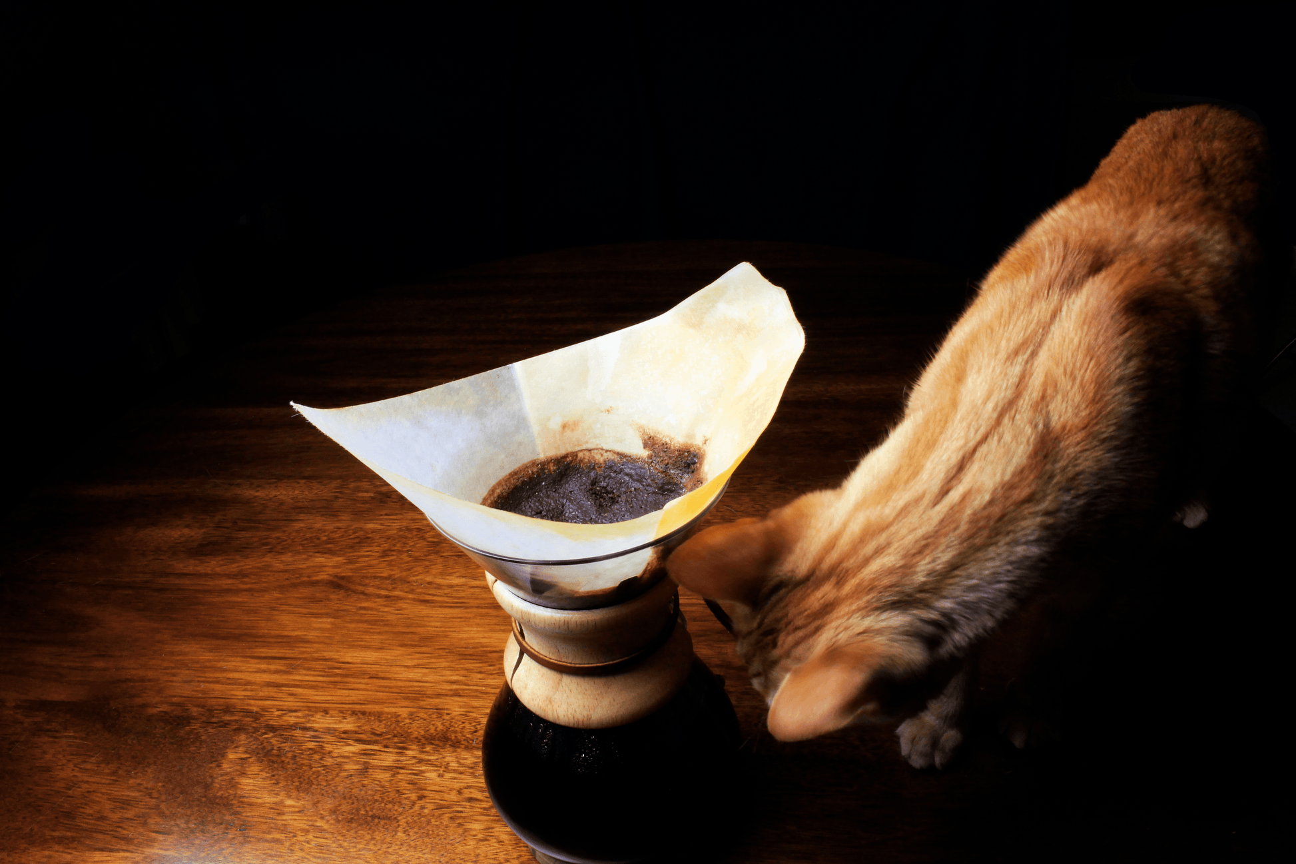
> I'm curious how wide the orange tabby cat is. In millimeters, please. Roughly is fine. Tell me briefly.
Side to side, the width of the orange tabby cat is about 140 mm.
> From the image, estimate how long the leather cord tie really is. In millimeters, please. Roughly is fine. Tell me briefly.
The true length of the leather cord tie, not its pixel size, is 70 mm.
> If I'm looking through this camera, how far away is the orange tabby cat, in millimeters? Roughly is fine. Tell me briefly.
The distance from the camera to the orange tabby cat is 506 mm.
